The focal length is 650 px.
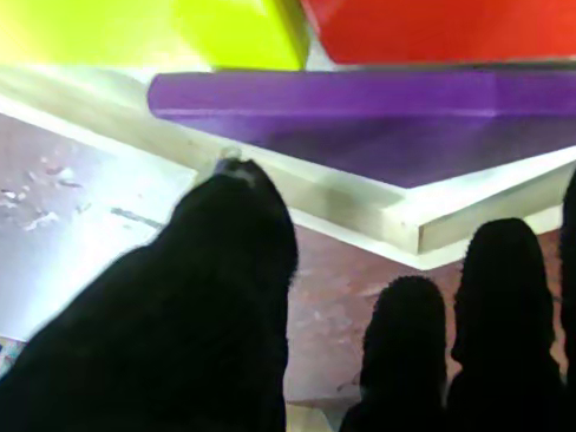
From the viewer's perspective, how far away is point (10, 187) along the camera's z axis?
24.8 cm

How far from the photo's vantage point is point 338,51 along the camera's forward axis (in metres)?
0.114

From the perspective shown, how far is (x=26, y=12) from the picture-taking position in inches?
4.79

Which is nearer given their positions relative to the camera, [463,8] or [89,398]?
[89,398]

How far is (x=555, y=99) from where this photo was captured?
10.7 cm

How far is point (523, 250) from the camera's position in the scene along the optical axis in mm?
129

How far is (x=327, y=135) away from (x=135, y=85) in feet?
0.185

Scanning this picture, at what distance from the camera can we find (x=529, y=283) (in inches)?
4.99

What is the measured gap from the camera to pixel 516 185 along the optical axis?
0.571ft

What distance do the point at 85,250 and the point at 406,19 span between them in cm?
23.5

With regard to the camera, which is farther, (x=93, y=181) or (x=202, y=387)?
(x=93, y=181)

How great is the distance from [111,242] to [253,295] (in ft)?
0.700

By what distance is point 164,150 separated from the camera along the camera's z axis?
17.2cm

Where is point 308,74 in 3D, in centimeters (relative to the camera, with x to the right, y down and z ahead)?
(0.4, -2.5, 11.9)

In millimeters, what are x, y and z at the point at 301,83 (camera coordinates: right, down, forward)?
(3, -24, 119)

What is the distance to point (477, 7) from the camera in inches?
3.89

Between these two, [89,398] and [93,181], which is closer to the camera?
[89,398]

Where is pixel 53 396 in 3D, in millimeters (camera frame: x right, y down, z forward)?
(-26, 20, 71)

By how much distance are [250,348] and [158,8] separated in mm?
63

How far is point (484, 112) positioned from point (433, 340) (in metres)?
0.056

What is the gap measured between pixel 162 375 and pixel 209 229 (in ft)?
0.081

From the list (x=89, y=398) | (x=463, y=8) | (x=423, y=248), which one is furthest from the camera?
(x=423, y=248)

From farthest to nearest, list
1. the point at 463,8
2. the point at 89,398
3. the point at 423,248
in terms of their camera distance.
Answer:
the point at 423,248, the point at 463,8, the point at 89,398
